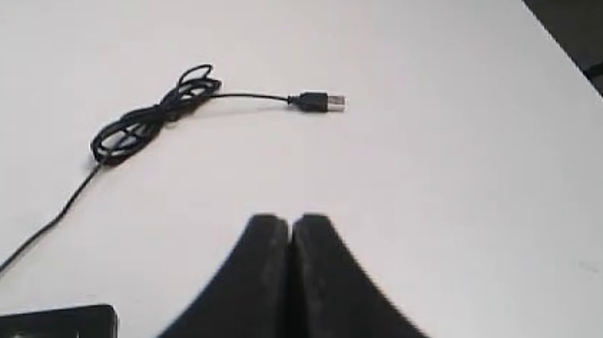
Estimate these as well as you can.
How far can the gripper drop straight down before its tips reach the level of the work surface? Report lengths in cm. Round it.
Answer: 20
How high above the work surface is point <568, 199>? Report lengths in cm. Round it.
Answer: 0
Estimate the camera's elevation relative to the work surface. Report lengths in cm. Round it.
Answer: 30
